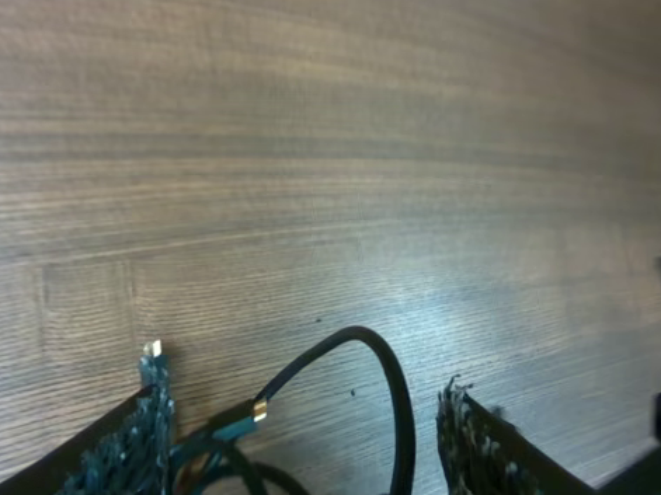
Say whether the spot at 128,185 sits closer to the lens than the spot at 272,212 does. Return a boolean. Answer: True
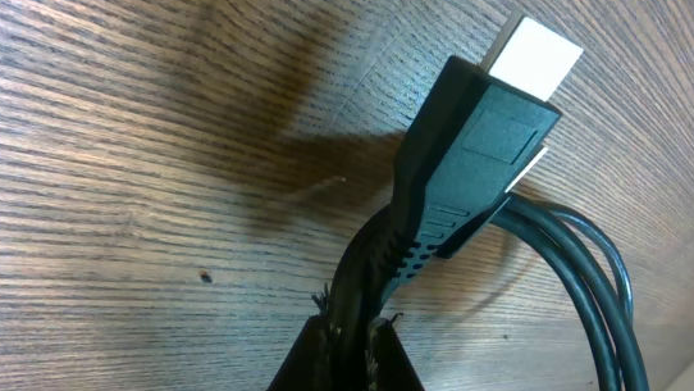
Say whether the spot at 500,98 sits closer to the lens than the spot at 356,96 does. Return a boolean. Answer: True
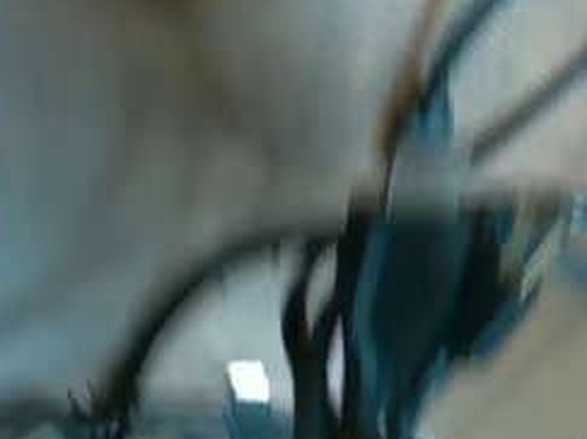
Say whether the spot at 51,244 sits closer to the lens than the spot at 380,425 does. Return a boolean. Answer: False
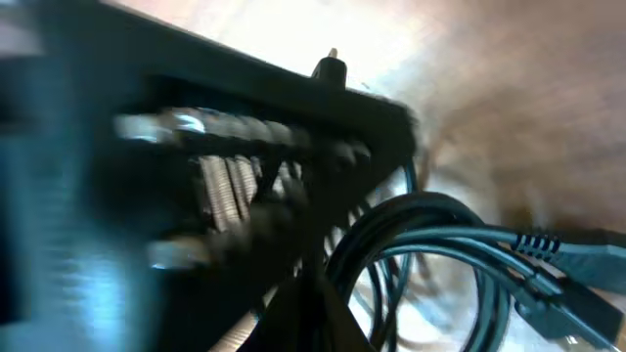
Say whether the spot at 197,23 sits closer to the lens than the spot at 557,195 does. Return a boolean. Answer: False
